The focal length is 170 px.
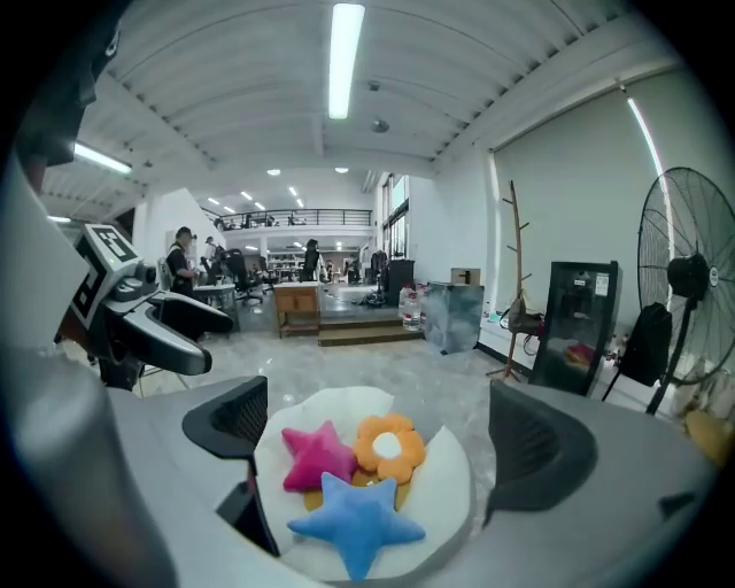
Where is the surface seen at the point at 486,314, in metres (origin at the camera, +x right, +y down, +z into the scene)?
(1.400, 0.248, 1.916)

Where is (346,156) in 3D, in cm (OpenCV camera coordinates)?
(-41.2, -213.0, 226.5)

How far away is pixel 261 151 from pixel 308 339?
2.983m

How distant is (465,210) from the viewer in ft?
6.953

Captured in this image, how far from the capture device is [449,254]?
2.583 m

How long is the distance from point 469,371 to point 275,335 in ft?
8.397

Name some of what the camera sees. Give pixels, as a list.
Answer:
- pink star (312,454)

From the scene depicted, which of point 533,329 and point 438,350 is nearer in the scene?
point 533,329

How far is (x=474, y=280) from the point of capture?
2039mm

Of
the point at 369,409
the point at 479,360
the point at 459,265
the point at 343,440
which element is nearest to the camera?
the point at 343,440

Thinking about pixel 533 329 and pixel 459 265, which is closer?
pixel 533 329

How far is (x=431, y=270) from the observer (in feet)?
10.419

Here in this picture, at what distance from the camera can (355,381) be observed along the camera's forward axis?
4.717ft

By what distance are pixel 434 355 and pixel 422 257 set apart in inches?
87.50

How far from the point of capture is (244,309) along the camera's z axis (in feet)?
8.563

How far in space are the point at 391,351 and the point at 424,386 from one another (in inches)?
27.38

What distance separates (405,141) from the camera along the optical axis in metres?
2.067

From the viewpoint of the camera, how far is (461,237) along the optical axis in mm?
2287
